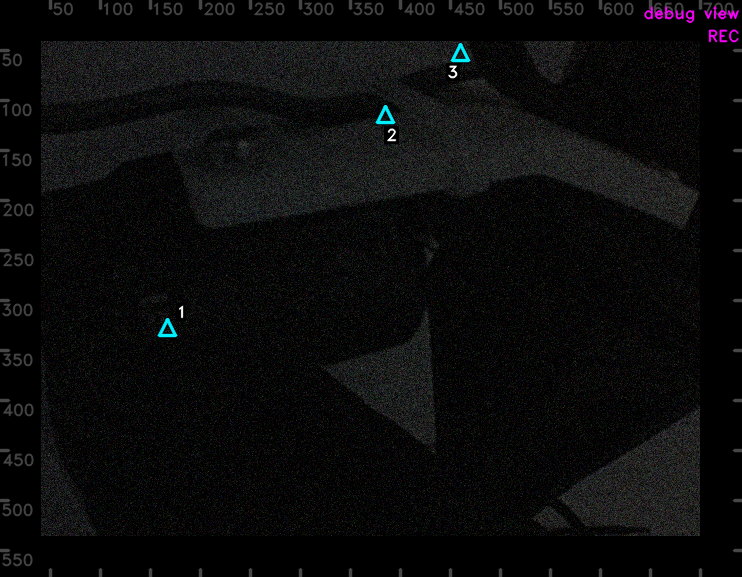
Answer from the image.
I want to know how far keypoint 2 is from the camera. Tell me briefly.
78 millimeters.
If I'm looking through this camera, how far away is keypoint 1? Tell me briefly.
It's 71 millimeters away.
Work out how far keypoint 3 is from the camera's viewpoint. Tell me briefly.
About 375 millimeters.
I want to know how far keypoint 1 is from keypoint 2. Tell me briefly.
Looks like 38 millimeters.
